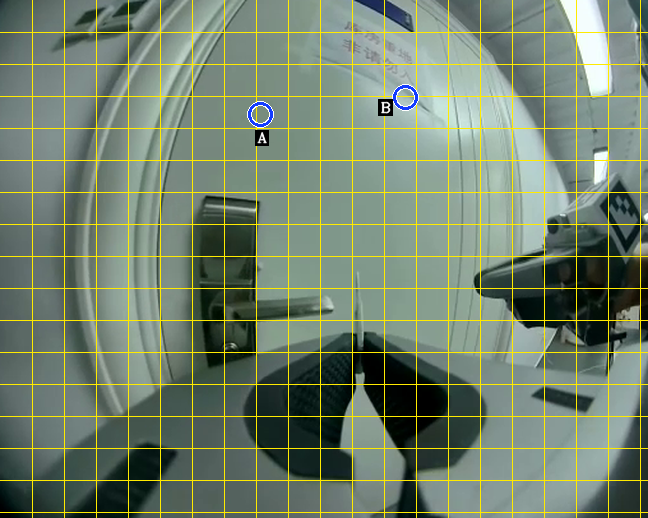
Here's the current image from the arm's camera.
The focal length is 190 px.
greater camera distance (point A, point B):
Point B.
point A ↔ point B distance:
0.304m.
